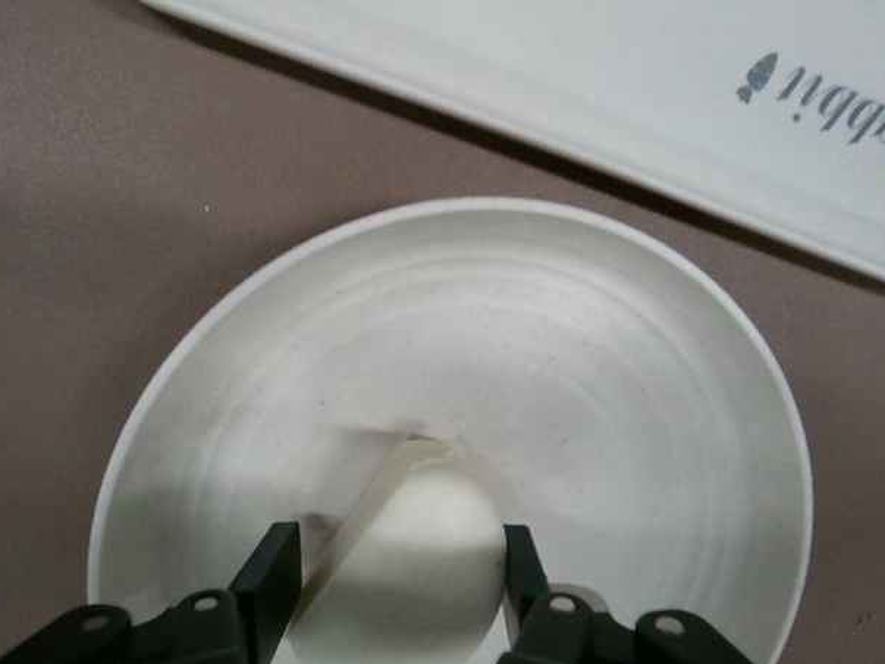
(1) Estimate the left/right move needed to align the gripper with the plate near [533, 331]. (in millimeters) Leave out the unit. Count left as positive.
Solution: -39
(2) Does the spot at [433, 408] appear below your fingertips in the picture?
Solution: no
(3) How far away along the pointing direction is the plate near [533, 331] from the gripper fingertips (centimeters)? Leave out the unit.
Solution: 0.7
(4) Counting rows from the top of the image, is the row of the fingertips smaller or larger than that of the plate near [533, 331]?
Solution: larger
